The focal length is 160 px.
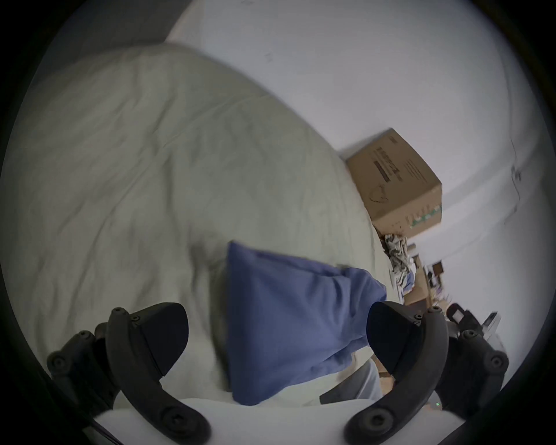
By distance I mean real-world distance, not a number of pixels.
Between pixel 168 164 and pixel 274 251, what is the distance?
181 millimetres

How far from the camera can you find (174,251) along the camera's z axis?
5.29 inches

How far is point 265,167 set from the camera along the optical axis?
30.9cm

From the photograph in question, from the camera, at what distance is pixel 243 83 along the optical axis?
0.521 m

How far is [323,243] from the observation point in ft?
1.094

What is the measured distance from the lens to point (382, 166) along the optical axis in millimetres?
912

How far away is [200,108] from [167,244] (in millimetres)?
278

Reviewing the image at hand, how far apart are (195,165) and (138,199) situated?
0.092 metres

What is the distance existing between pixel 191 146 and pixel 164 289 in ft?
0.630

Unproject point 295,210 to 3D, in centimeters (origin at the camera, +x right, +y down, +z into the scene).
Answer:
(3.3, -2.4, 31.2)

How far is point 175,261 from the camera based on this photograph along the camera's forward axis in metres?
0.131

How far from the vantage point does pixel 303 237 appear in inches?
11.44

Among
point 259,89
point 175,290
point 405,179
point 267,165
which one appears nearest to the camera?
point 175,290

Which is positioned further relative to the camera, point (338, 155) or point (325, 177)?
point (338, 155)

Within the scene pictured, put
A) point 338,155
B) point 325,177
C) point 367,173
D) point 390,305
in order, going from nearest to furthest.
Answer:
point 390,305
point 325,177
point 367,173
point 338,155

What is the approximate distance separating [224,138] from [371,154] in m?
1.130

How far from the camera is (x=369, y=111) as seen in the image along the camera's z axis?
32.79 inches

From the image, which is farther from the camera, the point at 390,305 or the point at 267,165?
the point at 267,165

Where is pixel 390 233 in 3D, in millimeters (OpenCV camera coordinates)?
(772, 73, 959)

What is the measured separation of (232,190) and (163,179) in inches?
3.78

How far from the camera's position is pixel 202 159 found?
20.6 centimetres

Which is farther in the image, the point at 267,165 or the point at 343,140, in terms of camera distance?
the point at 343,140

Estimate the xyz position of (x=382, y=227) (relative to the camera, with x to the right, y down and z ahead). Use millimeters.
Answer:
(652, 27, 896)
